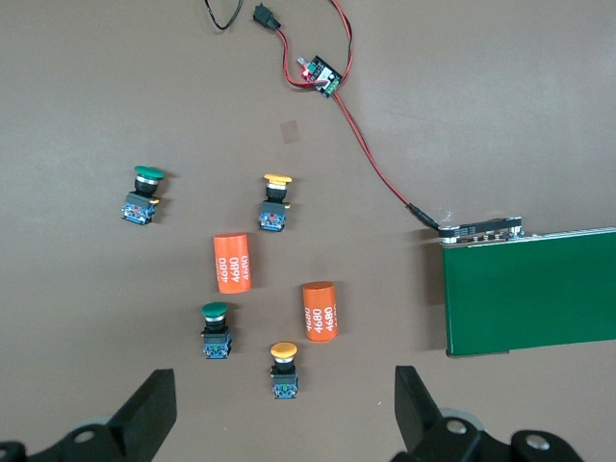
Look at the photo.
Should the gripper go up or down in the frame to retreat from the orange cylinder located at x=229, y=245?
down
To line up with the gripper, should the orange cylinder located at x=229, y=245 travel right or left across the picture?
right
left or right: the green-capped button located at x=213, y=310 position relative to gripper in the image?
left
